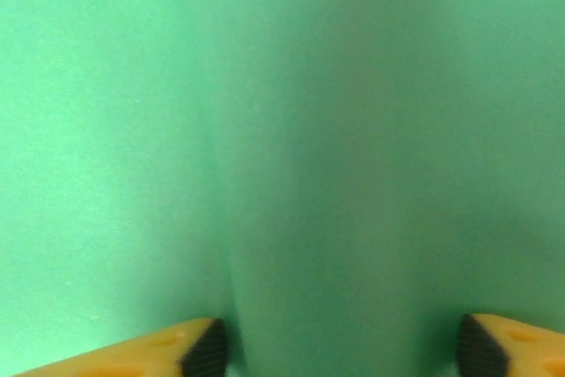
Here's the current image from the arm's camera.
Q1. What left-right and up-down translation of the end effector aligns it with the sheet @ (440, 81), leaving depth alone? Answer in a sentence.
A1. Shift 0.018 metres right and 0.054 metres up.

Q2. How far should I advance the hand so its fingertips are level with the sheet @ (440, 81)? Tell me briefly.
A2. Approx. 0.012 metres.

